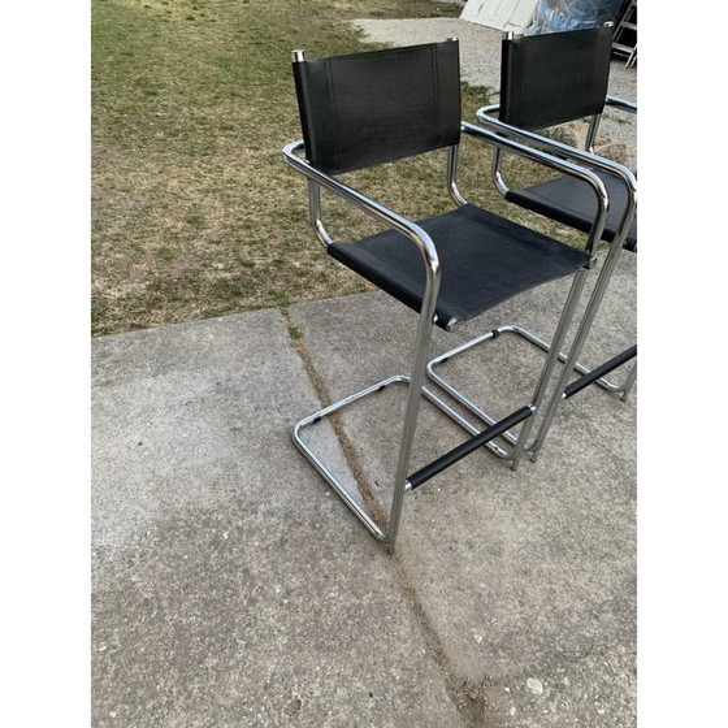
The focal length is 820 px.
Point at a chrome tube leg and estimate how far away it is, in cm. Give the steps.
Location: (577, 346)
Endpoints: (533, 460), (616, 245)
Size in the image = sqrt((616 - 533)^2 + (460 - 245)^2) = 230 px
Actual size ≈ 55.0 cm
Depth = focal length * actual size / size in the image = 820 * 55.0 / 230 = 196.1 cm
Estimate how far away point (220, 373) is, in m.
2.446
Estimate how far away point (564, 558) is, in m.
2.049
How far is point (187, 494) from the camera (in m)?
2.094
